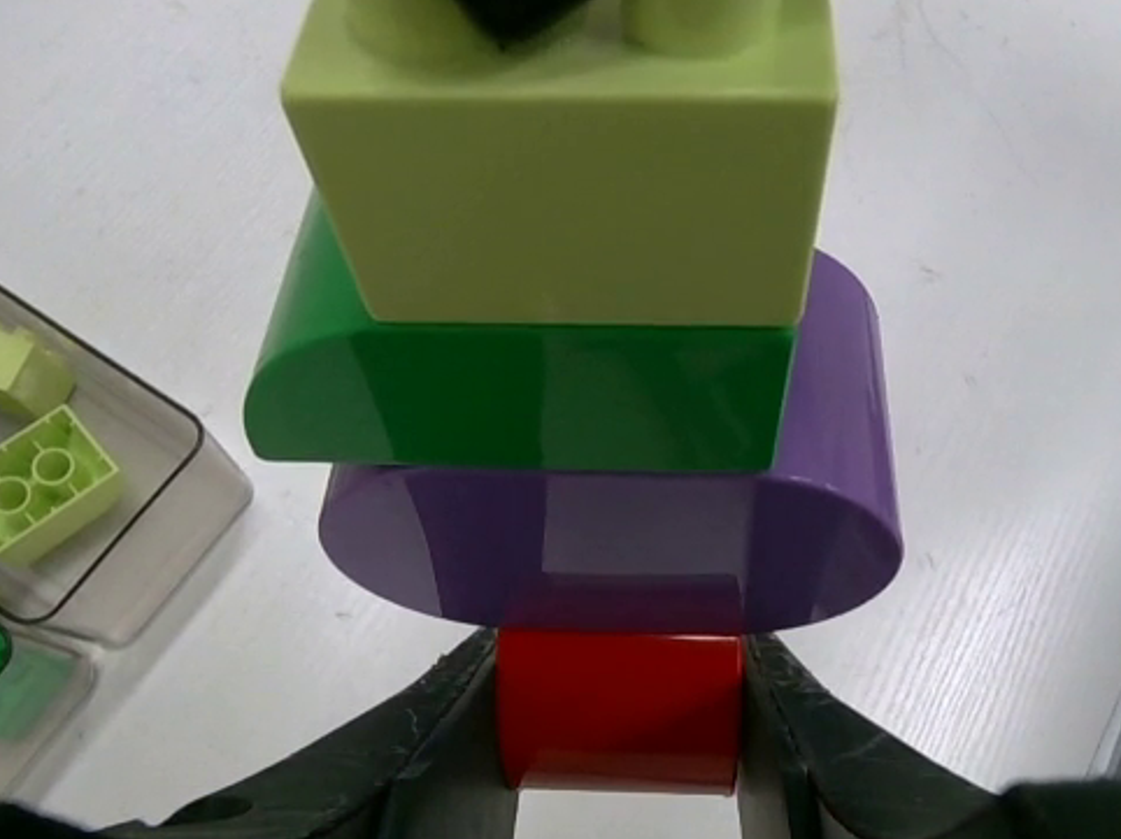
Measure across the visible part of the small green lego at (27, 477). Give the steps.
True size ~ 3.7 cm
Endpoints: (4, 442), (68, 539)
Size in the image = sqrt((68 - 4)**2 + (539 - 442)**2) = 116 px
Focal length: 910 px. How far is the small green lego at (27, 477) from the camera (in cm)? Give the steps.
Depth = focal length * true size / size in the image = 910 * 3.7 / 116 = 29.0 cm
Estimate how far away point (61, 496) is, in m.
0.309
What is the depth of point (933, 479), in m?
0.379
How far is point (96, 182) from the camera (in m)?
0.354
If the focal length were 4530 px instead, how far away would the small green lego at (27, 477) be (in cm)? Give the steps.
Depth = focal length * true size / size in the image = 4530 * 3.7 / 116 = 144.5 cm
